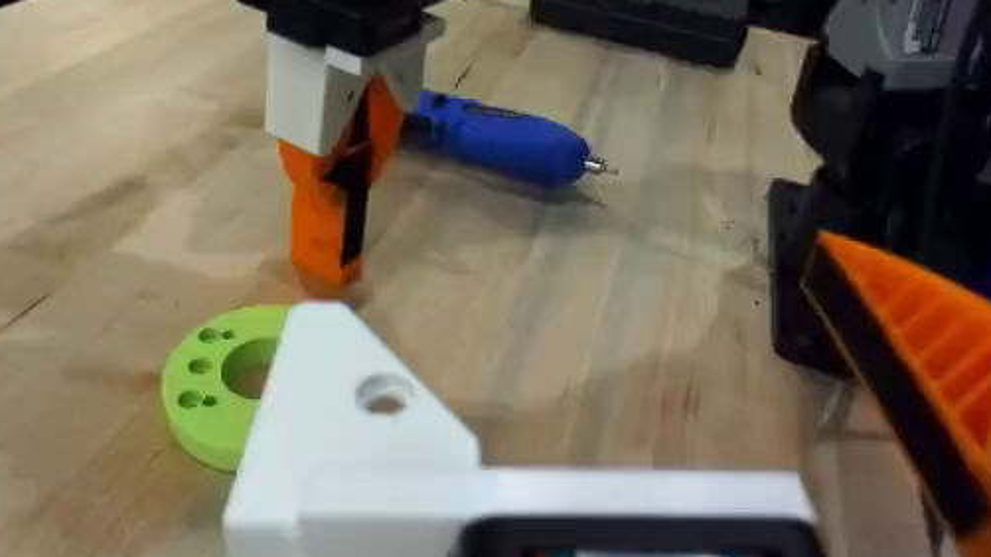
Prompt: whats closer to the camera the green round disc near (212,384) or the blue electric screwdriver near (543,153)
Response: the green round disc

